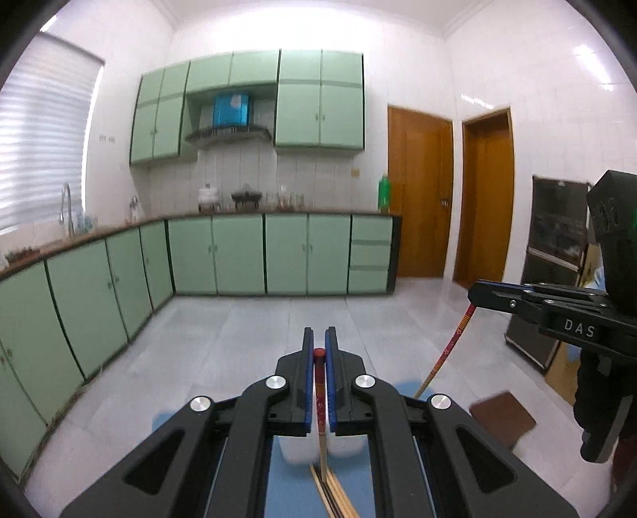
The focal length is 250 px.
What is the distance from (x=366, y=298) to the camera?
2.219 metres

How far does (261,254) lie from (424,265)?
1.917 meters

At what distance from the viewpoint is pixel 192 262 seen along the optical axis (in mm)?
2006

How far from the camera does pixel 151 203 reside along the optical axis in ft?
7.387

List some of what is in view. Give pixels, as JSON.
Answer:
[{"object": "red chopstick", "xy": [319, 381]}]

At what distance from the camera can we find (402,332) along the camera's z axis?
1649 mm

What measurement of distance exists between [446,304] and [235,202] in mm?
2196

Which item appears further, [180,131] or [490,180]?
[490,180]

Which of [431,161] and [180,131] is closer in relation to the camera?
[180,131]

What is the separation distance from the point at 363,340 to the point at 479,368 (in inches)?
31.95

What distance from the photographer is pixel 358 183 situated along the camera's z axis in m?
2.419

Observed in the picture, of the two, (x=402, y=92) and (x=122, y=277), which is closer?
(x=122, y=277)

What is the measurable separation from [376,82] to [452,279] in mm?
2530

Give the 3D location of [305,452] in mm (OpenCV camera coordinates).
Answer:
(-20, 285, 305)

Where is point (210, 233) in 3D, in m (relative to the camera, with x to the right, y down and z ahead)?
(-0.922, -0.319, 1.946)

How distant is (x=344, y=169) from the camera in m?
2.365

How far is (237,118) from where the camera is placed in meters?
1.860

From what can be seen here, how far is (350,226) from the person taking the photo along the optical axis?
2018 millimetres
